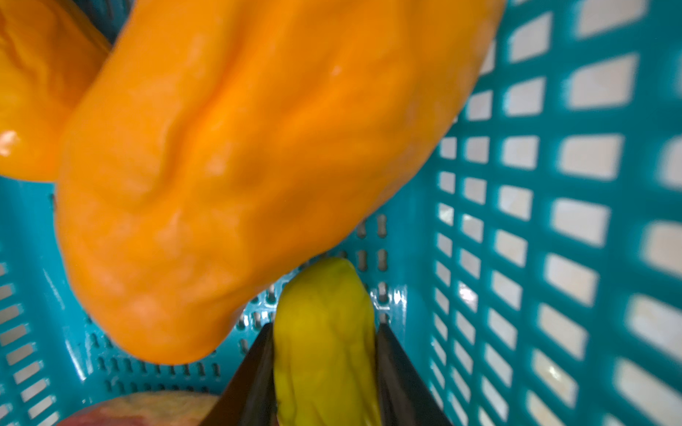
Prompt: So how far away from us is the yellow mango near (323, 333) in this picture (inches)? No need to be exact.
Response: 3 in

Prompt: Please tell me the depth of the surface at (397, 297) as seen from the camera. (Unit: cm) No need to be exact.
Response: 12 cm

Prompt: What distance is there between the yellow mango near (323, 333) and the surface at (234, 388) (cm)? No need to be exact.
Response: 3 cm

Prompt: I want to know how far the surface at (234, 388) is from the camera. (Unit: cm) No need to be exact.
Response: 7 cm

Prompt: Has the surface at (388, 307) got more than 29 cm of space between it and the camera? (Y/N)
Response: N

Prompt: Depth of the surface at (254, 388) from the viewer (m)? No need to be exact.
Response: 0.07 m

